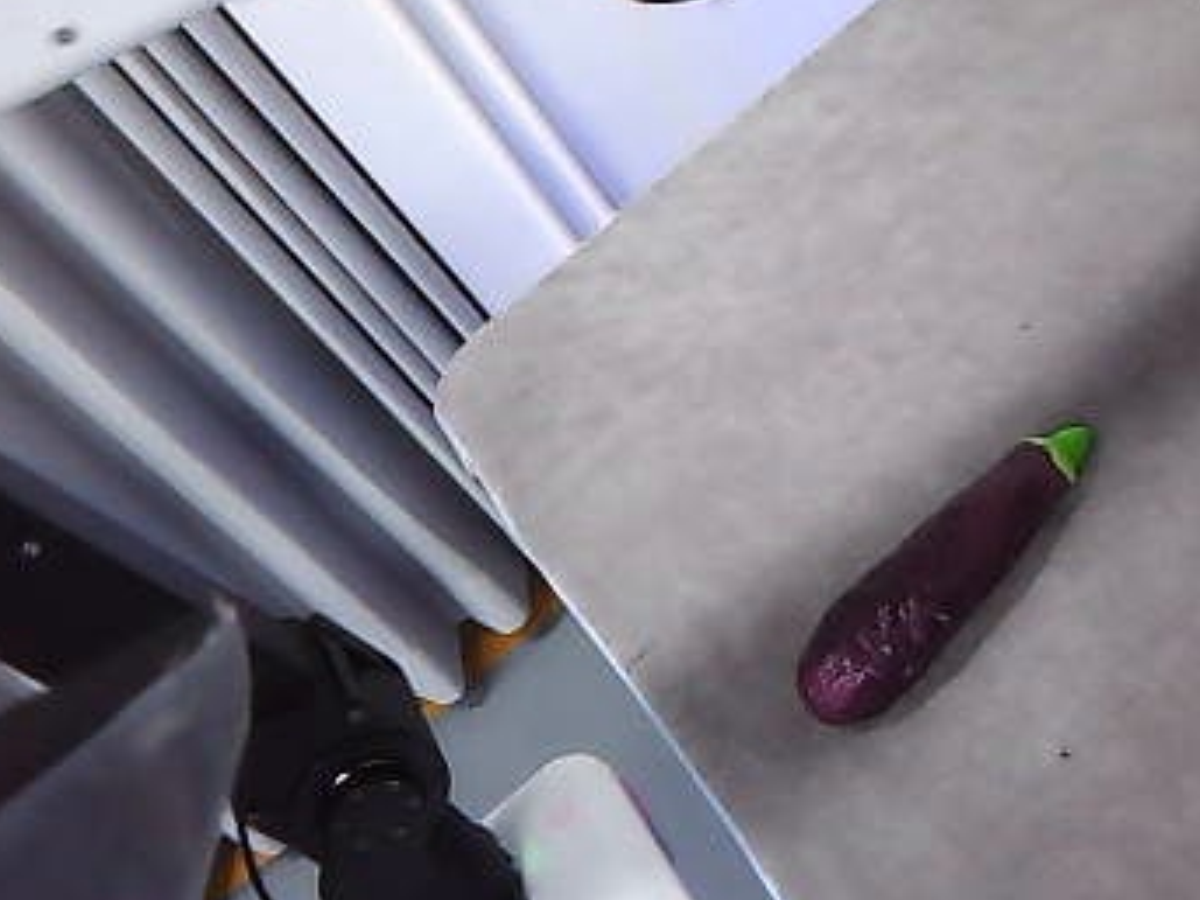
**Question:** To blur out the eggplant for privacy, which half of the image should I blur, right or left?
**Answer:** right

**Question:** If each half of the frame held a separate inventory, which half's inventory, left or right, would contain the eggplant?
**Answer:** right

